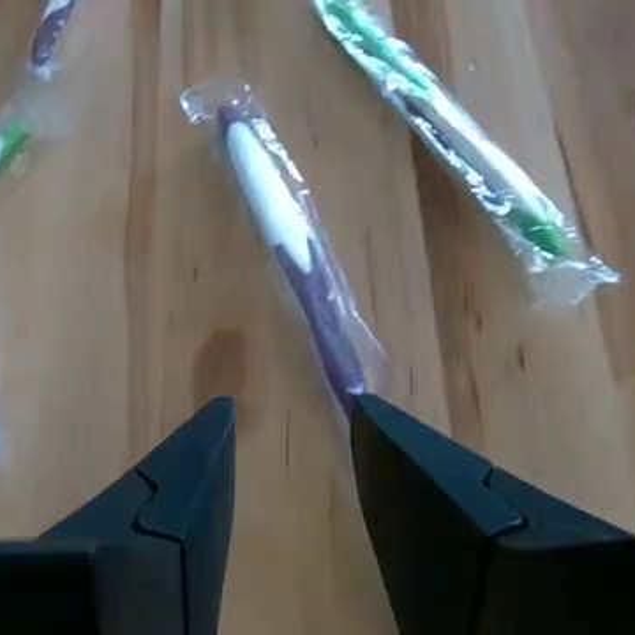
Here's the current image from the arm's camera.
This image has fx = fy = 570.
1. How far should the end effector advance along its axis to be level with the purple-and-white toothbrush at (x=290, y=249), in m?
Looks like 0.068 m.
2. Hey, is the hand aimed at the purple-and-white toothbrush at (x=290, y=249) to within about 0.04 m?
Yes
